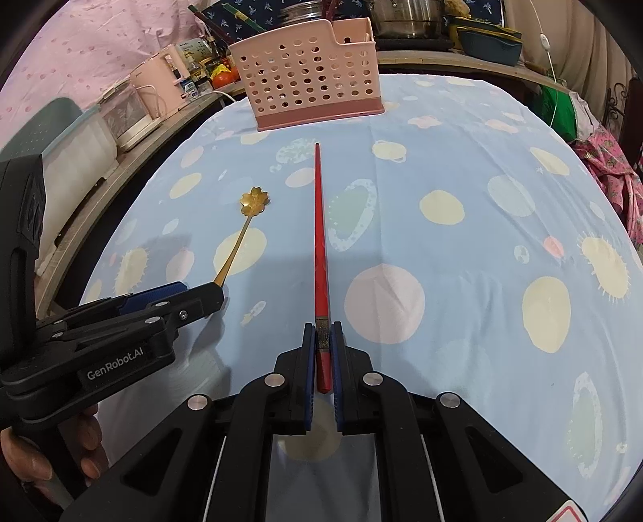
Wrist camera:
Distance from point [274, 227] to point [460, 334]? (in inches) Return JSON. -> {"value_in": 5.9}
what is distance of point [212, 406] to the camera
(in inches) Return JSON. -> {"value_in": 2.5}
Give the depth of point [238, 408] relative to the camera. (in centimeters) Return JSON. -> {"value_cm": 6.2}
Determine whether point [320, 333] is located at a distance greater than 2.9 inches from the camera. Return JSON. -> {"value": true}
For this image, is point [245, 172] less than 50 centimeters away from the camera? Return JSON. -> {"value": true}
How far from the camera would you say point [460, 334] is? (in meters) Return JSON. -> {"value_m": 0.115}
